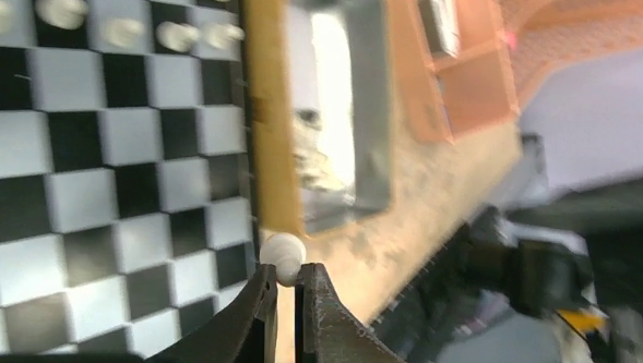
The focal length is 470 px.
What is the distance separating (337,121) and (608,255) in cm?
25.5

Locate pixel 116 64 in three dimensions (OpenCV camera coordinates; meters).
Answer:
(-0.116, -0.066, 0.265)

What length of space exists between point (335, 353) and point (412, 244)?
1.534ft

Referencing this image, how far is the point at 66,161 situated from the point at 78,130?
0.02 meters

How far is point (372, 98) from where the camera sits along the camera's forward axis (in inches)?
16.37

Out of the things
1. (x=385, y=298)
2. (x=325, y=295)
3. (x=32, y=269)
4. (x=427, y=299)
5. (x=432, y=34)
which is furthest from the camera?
(x=427, y=299)

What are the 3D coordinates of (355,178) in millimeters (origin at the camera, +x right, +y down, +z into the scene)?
(31, -3, 438)

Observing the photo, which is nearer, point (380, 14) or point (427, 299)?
point (380, 14)

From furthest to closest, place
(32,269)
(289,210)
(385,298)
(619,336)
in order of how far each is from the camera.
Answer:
(385,298)
(289,210)
(32,269)
(619,336)

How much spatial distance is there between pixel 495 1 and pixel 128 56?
33.7 centimetres

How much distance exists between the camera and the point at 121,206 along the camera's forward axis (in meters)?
0.27

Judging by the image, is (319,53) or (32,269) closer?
(32,269)

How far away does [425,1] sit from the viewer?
44.4 cm

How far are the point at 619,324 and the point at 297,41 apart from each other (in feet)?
0.96

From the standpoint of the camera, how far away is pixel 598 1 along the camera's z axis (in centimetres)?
60.9

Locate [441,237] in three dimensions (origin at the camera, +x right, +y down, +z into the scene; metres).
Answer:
(0.148, 0.069, 0.578)

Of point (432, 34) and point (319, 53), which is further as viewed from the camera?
point (432, 34)

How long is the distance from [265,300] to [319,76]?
0.32 meters

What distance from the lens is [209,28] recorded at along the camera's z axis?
1.005ft

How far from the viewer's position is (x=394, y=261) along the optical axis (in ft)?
1.66

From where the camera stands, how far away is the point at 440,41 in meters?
0.46

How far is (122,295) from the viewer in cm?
27.5

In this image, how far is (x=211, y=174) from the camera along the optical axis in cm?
31.5
